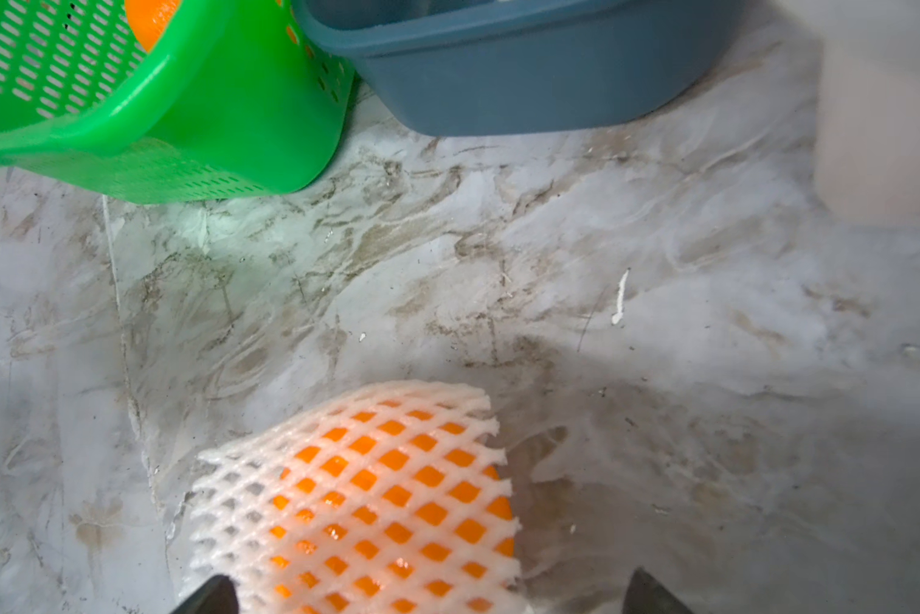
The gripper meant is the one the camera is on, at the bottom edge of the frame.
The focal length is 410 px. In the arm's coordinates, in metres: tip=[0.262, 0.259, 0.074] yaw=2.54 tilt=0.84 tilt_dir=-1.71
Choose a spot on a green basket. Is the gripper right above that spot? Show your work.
Green basket: at (205, 117)
Spot straight below the gripper: (432, 596)
Offset right in the picture ≈ -0.092 m
Offset up in the picture ≈ 0.152 m
Picture right, in the arm's axes = (cos(yaw), sin(yaw)) = (cos(2.54), sin(2.54)) = (-0.824, 0.566)
Picture up, in the arm's axes = (-sin(yaw), cos(yaw)) = (-0.566, -0.824)
Move = offset right × picture right + offset up × picture up = -0.092 × (-0.824, 0.566) + 0.152 × (-0.566, -0.824) = (-0.010, -0.177) m
Goal = tip + move = (0.262, 0.259) + (-0.010, -0.177) = (0.252, 0.082) m
Distance to move = √((-0.010)² + (-0.177)²) = 0.177 m
Lined up (within 0.02 m)? 0.177 ≥ 0.02, so no
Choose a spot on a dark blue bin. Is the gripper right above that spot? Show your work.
Dark blue bin: at (473, 67)
Spot straight below the gripper: (432, 596)
Offset right in the picture ≈ 0.011 m
Offset up in the picture ≈ 0.146 m
Picture right, in the arm's axes = (cos(yaw), sin(yaw)) = (cos(2.54), sin(2.54)) = (-0.824, 0.566)
Picture up, in the arm's axes = (-sin(yaw), cos(yaw)) = (-0.566, -0.824)
Move = offset right × picture right + offset up × picture up = 0.011 × (-0.824, 0.566) + 0.146 × (-0.566, -0.824) = (-0.092, -0.114) m
Goal = tip + move = (0.262, 0.259) + (-0.092, -0.114) = (0.170, 0.145) m
Distance to move = √((-0.092)² + (-0.114)²) = 0.146 m
Lined up (within 0.02 m)? 0.146 ≥ 0.02, so no
